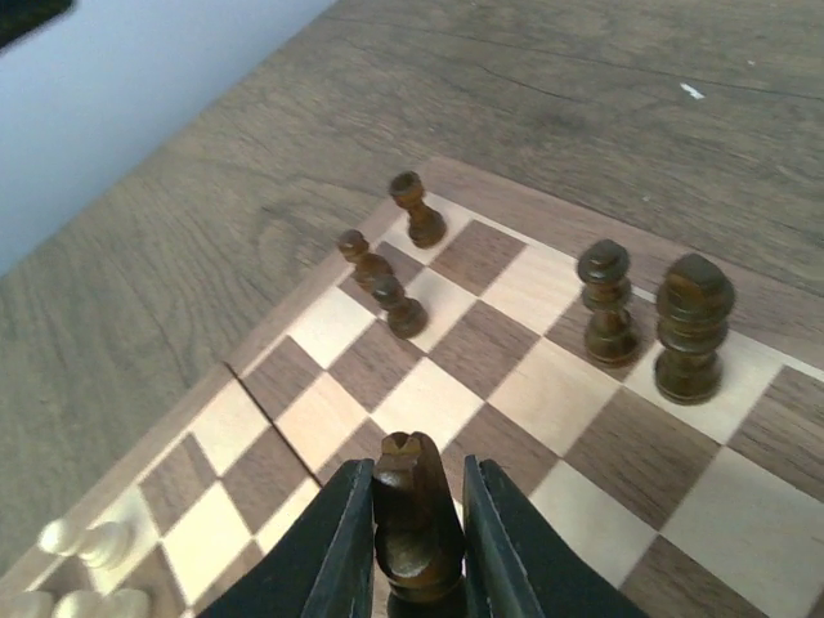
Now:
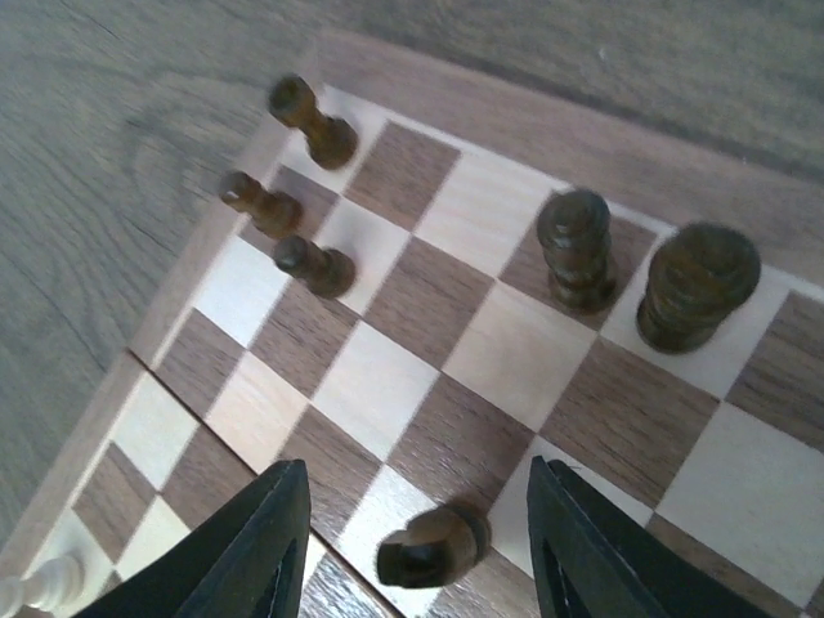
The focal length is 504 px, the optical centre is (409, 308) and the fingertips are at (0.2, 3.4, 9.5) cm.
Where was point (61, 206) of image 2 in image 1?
[192, 261]
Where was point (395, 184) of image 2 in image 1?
[471, 262]
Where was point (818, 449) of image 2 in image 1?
[806, 493]
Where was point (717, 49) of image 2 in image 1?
[737, 205]
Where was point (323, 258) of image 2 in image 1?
[406, 301]
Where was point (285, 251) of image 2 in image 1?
[380, 284]
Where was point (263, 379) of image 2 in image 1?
[333, 394]
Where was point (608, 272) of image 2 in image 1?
[631, 328]
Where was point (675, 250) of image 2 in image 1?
[672, 273]
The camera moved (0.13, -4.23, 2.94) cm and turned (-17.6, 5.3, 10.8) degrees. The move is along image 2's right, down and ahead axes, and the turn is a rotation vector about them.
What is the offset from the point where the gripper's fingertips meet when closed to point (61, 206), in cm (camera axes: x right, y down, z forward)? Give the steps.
Match in image 1: (192, 261)
Lens distortion: small
Corrected for the turn = (192, 261) rotated by (17.6, -5.3, -10.8) degrees = (95, 143)
Parallax in y = 143 - 206 = -63 px
Pixels from centre = 143 - 308 = -165 px
Depth = (focal length · move down - pixels from centre · move ahead) / parallax = (504 · (-4.23) - (-165) · 2.94) / (-63) = (-2131.92 - (-485.1)) / (-63) = -1646.82 / (-63) = 26.1 cm
Right of the camera ≈ -18.3 cm
Down from the camera ≈ -5.4 cm
From the fingertips = (right, down, depth) - fingertips = (-18.3, -5.4, 26.1) - (0.2, 3.4, 9.5) = (-18.5, -8.8, 16.6) cm
If I closed now, would that point be between the fingertips? no
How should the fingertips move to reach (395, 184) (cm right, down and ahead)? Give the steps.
Match in image 1: (471, 262)
Lens distortion: small
Corrected for the turn = (471, 262) rotated by (17.6, -5.3, -10.8) degrees = (401, 90)
Parallax in y = 90 - 184 = -94 px
Pixels from centre = 90 - 308 = -218 px
Depth = (focal length · move down - pixels from centre · move ahead) / parallax = (504 · (-4.23) - (-218) · 2.94) / (-94) = (-2131.92 - (-640.92)) / (-94) = -1491 / (-94) = 15.9 cm
Right of the camera = (x - centre x) · depth / focal length = (395 - 409) · 15.9 / 504 = -0.4 cm
Down from the camera = (y - centre y) · depth / focal length = (184 - 308) · 15.9 / 504 = -3.9 cm
From the fingertips = (right, down, depth) - fingertips = (-0.4, -3.9, 15.9) - (0.2, 3.4, 9.5) = (-0.6, -7.3, 6.4) cm
If I closed now, would that point be between the fingertips? no
